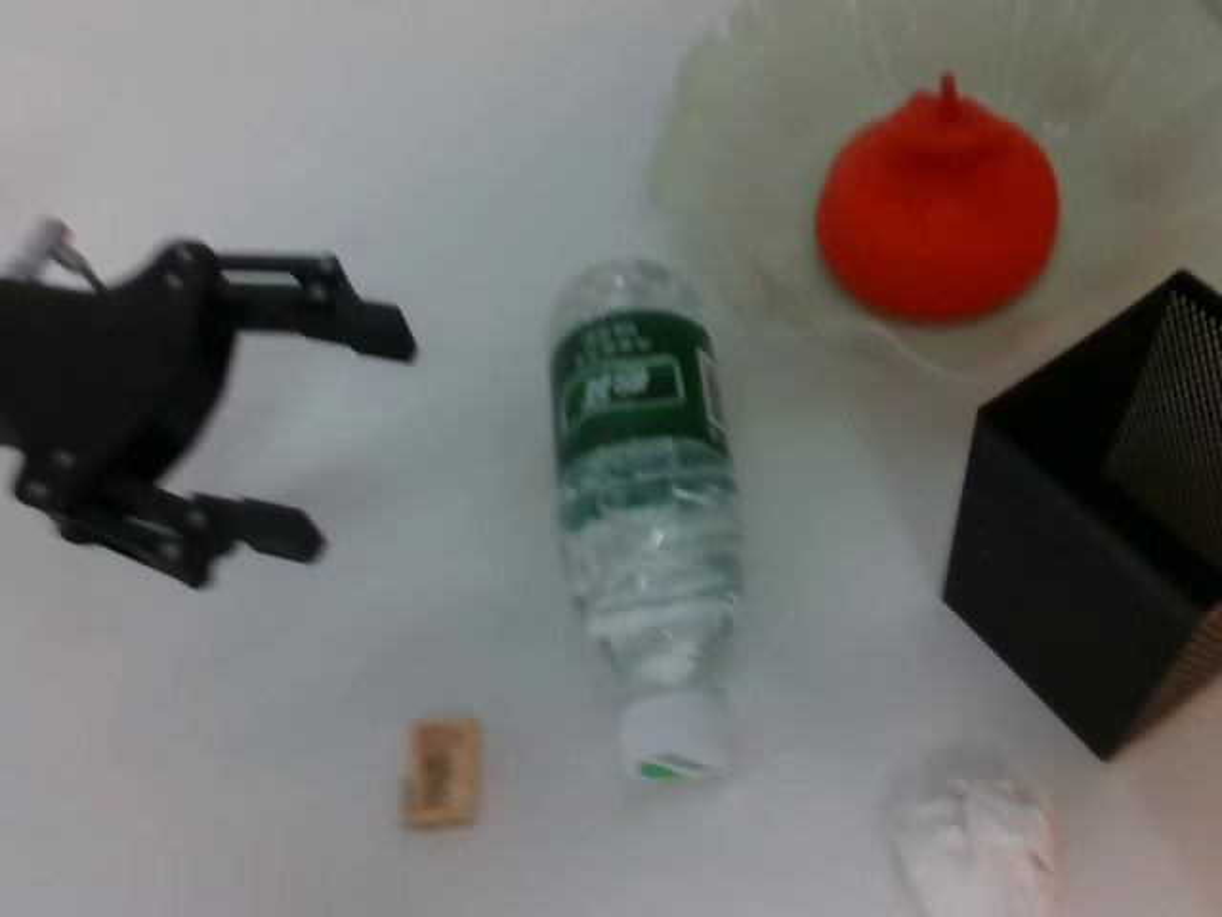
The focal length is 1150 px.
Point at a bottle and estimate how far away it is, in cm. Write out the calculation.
Position in the image: (642, 497)
Edges: (559, 529), (740, 512)
Apparent size = √((740 - 559)² + (529 - 512)²) = 182 px
Actual size ≈ 5.8 cm
Depth = focal length · actual size / apparent size = 1150 · 5.8 / 182 = 36.6 cm
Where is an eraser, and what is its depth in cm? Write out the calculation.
Position in the image: (440, 768)
Edges: (442, 719), (442, 828)
Apparent size = 828 - 719 = 109 px
Actual size ≈ 3.5 cm
Depth = focal length · actual size / apparent size = 1150 · 3.5 / 109 = 36.9 cm
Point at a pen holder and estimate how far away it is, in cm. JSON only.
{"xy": [1089, 553], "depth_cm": 28.1}
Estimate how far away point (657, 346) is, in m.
0.385
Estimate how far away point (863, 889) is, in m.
0.337
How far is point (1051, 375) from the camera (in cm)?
29.7
